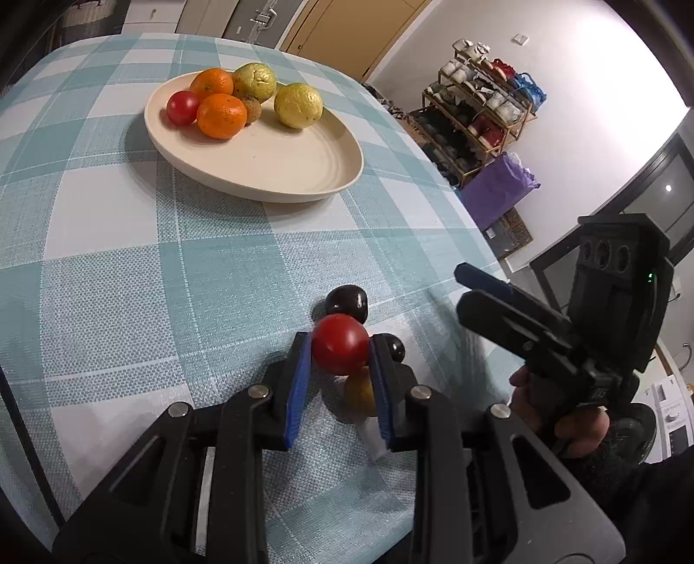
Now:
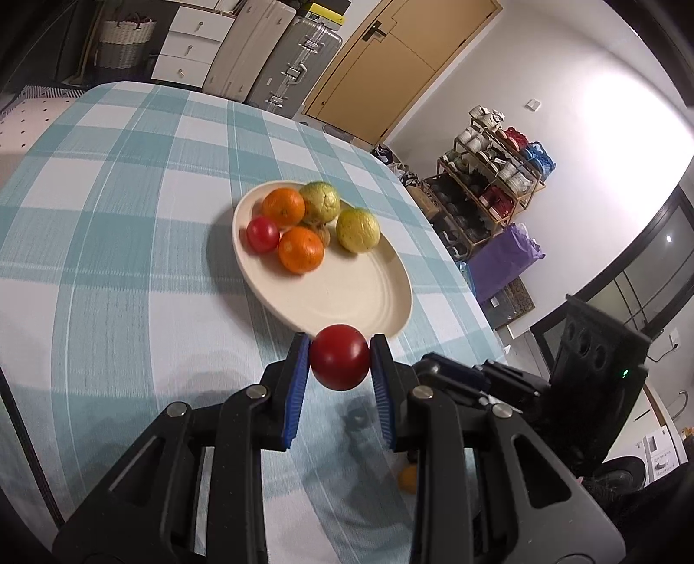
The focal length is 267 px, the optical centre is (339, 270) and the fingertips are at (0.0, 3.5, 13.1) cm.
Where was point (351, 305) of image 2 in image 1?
[289, 170]
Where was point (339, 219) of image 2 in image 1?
[276, 97]
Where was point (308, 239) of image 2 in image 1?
[227, 100]
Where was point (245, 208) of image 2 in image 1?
[167, 92]
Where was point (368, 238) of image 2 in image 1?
[306, 106]
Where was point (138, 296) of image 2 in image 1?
[54, 177]
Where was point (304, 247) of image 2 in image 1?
[223, 108]
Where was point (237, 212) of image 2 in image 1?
[154, 94]
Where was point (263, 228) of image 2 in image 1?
[182, 101]
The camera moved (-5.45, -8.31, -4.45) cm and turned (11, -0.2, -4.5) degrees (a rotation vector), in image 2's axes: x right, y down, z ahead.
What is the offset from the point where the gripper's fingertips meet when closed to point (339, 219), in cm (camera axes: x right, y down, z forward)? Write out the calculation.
In image 1: (276, 97)
Lens distortion: too large to triangulate
Estimated depth ≈ 31.8 cm
Right of the camera = (x - centre x) * depth / focal length = (339 - 339) * 31.8 / 267 = 0.0 cm
Down from the camera = (y - centre y) * depth / focal length = (219 - 270) * 31.8 / 267 = -6.1 cm
From the fingertips = (right, down, depth) - fingertips = (0.0, -6.1, 31.8) - (0.0, 3.5, 13.1) = (0.0, -9.6, 18.7) cm
Between the fingers? no
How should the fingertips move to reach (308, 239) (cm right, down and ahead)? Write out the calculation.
In image 1: (227, 100)
Lens distortion: too large to triangulate
Estimated depth ≈ 24.5 cm
Right of the camera = (x - centre x) * depth / focal length = (308 - 339) * 24.5 / 267 = -2.8 cm
Down from the camera = (y - centre y) * depth / focal length = (239 - 270) * 24.5 / 267 = -2.8 cm
From the fingertips = (right, down, depth) - fingertips = (-2.8, -2.8, 24.5) - (0.0, 3.5, 13.1) = (-2.8, -6.3, 11.4) cm
Between the fingers? no
